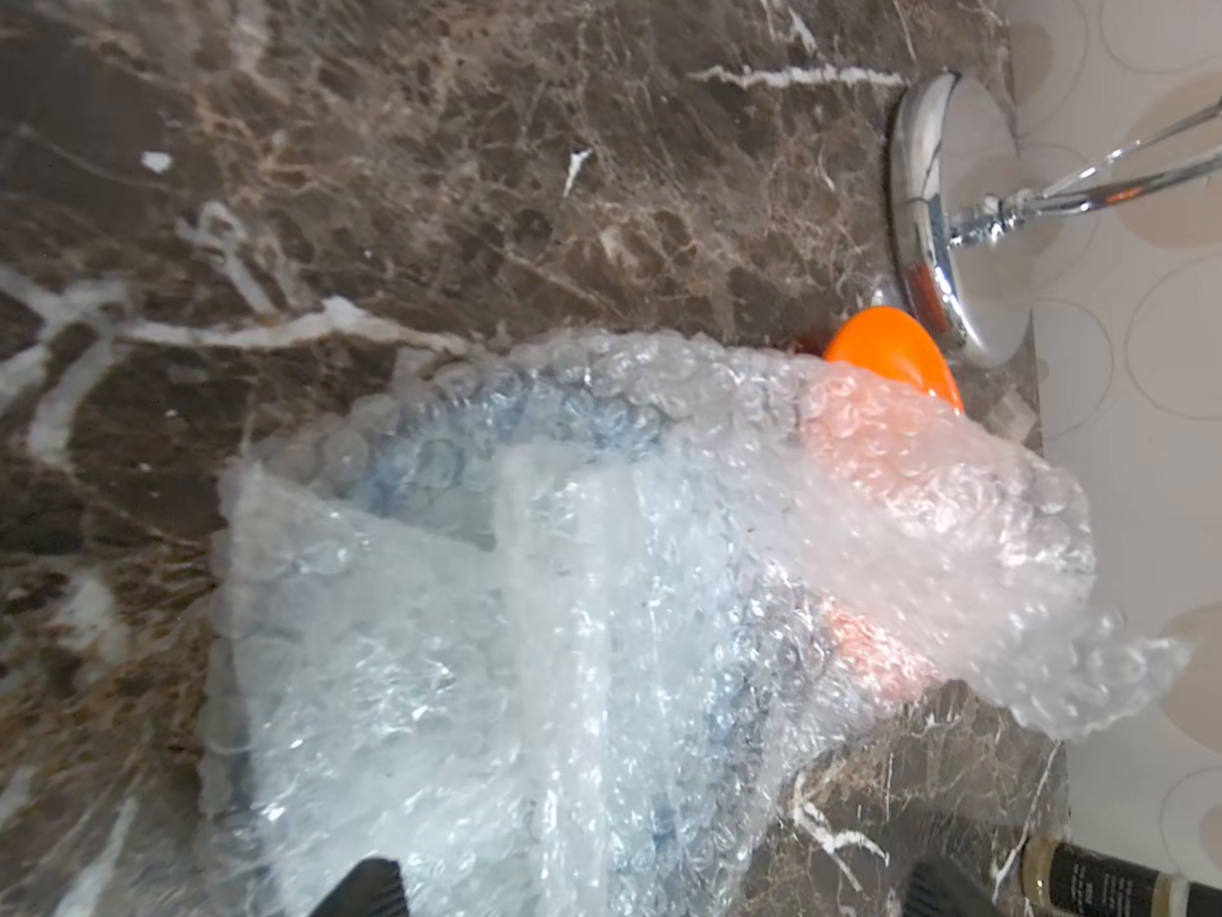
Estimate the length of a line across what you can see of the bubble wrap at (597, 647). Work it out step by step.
Actual span: about 19.1 cm
Endpoints: (230, 899), (947, 407)
Span in the image = sqrt((947 - 230)^2 + (899 - 407)^2) = 870 px
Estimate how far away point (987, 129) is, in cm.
35.9
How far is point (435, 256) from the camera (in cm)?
15.9
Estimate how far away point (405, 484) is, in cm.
12.8
